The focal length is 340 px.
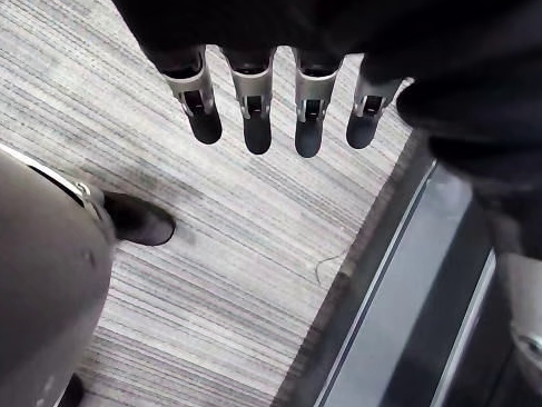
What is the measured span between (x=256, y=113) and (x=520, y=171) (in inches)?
4.46

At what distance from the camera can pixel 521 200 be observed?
0.218ft

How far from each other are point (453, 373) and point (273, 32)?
2.058 ft

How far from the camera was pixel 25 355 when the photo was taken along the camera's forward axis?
12.4cm

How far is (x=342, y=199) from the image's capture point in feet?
2.04

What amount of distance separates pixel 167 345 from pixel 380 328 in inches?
13.18

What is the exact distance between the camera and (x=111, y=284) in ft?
1.71

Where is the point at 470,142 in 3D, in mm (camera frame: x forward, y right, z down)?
(68, 41, -12)

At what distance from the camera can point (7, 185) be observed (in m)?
0.15

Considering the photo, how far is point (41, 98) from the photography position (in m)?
0.51

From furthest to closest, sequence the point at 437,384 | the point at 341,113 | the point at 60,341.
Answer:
the point at 341,113
the point at 437,384
the point at 60,341

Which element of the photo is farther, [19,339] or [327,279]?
[327,279]

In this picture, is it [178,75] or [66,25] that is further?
[66,25]

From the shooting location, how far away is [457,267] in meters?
0.53

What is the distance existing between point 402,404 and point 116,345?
0.45 metres

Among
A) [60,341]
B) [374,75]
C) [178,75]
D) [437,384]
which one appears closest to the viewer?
[374,75]

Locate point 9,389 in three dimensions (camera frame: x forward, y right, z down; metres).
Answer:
(0.116, -0.088, 0.063)

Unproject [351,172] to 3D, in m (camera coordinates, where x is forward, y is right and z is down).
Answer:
(0.629, 0.151, -0.057)

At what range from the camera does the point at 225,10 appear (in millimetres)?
74

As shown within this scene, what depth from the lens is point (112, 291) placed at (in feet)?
1.71

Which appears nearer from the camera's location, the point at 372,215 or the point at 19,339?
the point at 19,339

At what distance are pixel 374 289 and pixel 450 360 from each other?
194 mm

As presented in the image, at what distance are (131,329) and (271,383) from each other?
251 mm
